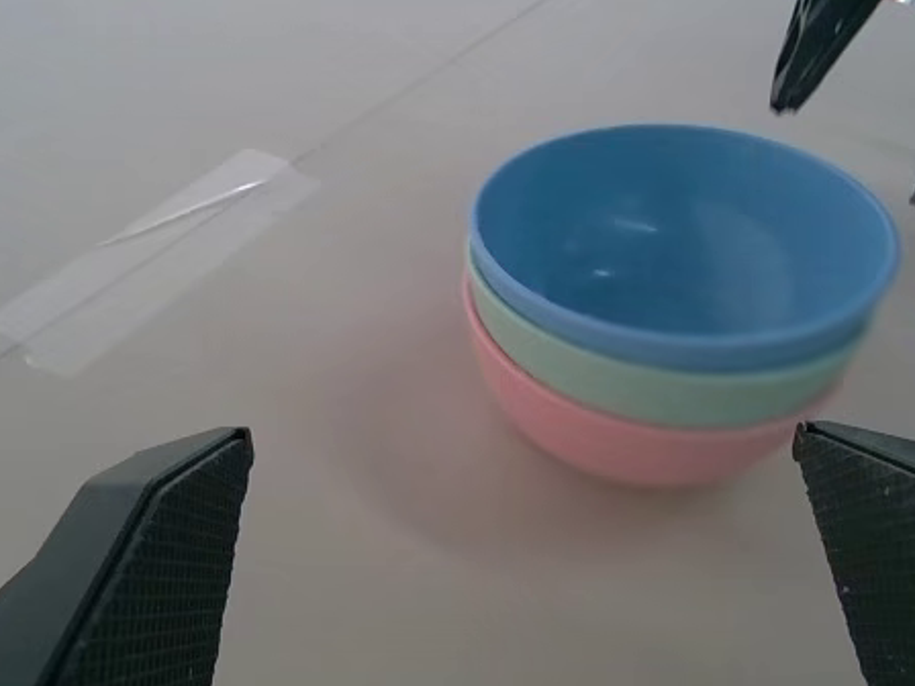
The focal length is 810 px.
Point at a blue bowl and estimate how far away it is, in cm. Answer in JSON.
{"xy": [675, 246], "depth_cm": 30.4}
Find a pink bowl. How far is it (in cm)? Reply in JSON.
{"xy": [611, 437], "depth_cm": 23.1}
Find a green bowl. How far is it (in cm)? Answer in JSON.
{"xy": [654, 380], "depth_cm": 21.4}
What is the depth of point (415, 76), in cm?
50.6
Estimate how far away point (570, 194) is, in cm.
29.6
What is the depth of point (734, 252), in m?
0.292
